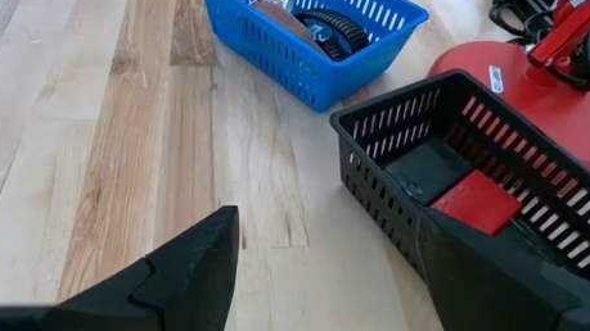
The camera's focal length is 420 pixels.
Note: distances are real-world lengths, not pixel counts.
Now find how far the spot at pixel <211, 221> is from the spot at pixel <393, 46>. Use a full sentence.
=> The vector from the spot at pixel <393, 46> to the spot at pixel <211, 221> has a length of 10.0 inches.
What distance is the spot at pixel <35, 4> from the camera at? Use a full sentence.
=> In camera coordinates, the spot at pixel <35, 4> has a depth of 14.1 inches.
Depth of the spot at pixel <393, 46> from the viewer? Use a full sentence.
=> The camera depth at the spot at pixel <393, 46> is 12.1 inches.
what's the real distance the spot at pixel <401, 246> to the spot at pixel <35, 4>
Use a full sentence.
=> The segment joining the spot at pixel <401, 246> and the spot at pixel <35, 4> has a length of 14.3 inches.
